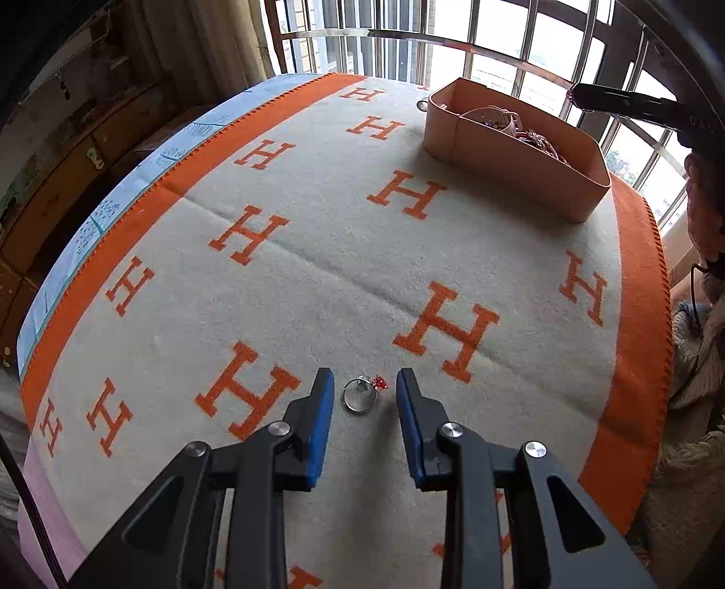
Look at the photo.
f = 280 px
How far does the spot at pixel (458, 295) sit from the spot at pixel (466, 442)?
A) 21.5cm
B) 10.0cm
C) 99.1cm
D) 46.2cm
Answer: B
How far does the spot at pixel (261, 339) sit from the spot at pixel (274, 279)?
A) 1.9cm
B) 0.4cm
C) 3.9cm
D) 0.9cm
Answer: C
How far does the spot at pixel (195, 251) sit from the spot at pixel (176, 441)?
A) 13.3cm
B) 23.4cm
Answer: A
Camera distance of the spot at pixel (274, 279)?
A) 8.4cm
B) 62.0cm
C) 16.4cm
D) 31.9cm
Answer: C
nearer the camera? the spot at pixel (176, 441) or the spot at pixel (409, 393)
A) the spot at pixel (176, 441)
B) the spot at pixel (409, 393)
Answer: B
Tell me the distance from the viewpoint to the spot at pixel (466, 442).
A) 3.2cm
B) 6.9cm
Answer: B
